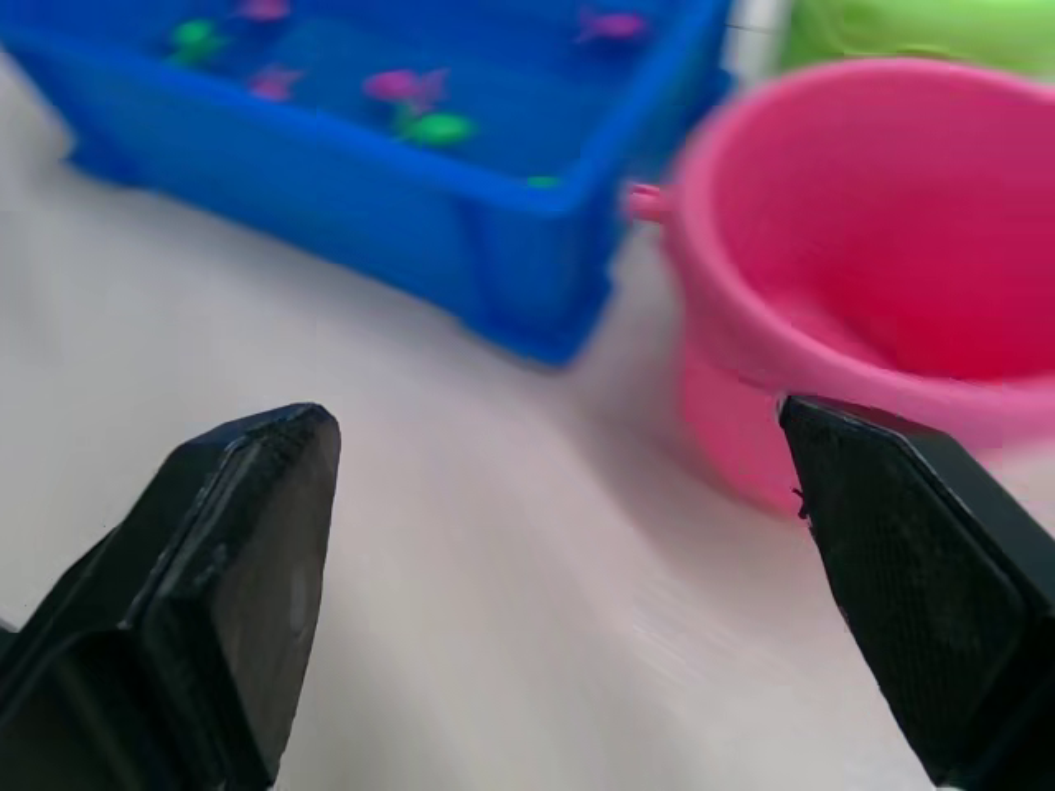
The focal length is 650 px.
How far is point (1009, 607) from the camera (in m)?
0.06
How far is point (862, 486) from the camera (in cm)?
7.5
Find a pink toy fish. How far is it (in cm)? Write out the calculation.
Location: (412, 89)
Opposite edges: (365, 91), (444, 91)
Span in the image = 444 - 365 = 79 px
Actual span ≈ 3.9 cm
Depth = focal length * actual span / span in the image = 650 * 3.9 / 79 = 32.1 cm
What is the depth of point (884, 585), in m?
0.07
